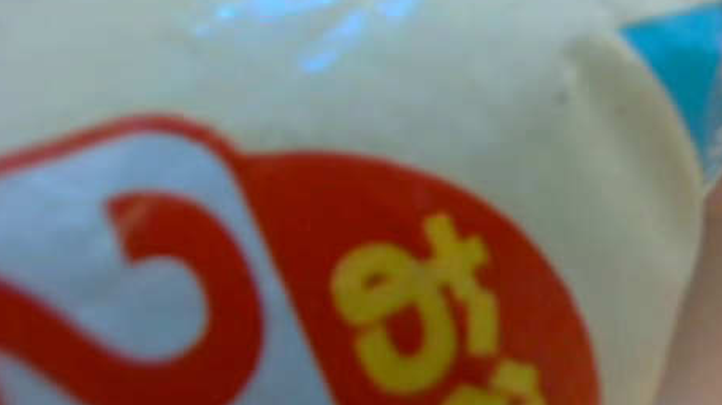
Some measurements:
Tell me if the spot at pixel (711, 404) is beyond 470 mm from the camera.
nope
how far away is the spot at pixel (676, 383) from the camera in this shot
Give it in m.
about 0.226 m
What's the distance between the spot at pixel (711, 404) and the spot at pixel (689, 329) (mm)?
about 78 mm
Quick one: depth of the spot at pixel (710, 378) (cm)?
about 24.7 cm
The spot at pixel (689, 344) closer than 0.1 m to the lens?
nope
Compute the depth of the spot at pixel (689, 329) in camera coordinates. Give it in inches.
about 8.5 in
